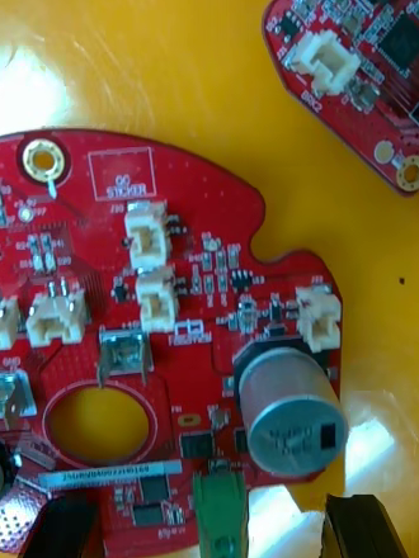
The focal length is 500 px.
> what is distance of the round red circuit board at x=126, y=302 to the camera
3.4 inches
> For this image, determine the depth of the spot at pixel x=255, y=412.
3.1 inches
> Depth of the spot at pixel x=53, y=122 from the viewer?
3.5 inches
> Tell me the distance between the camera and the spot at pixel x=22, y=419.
3.7 inches
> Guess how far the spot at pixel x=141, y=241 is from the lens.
3.0 inches
